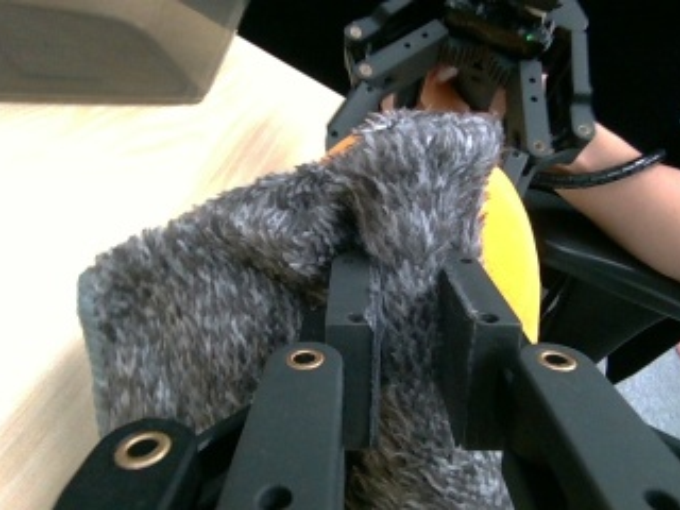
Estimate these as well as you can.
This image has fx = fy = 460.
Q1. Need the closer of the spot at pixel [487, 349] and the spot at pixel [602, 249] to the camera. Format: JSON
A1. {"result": "spot at pixel [487, 349]"}

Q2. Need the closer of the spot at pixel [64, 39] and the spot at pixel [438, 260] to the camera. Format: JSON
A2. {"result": "spot at pixel [438, 260]"}

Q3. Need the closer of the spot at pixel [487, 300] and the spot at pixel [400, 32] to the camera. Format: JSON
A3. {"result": "spot at pixel [487, 300]"}

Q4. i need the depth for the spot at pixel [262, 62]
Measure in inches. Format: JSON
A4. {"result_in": 18.5}

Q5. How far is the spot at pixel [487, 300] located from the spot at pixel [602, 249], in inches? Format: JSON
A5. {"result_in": 13.6}

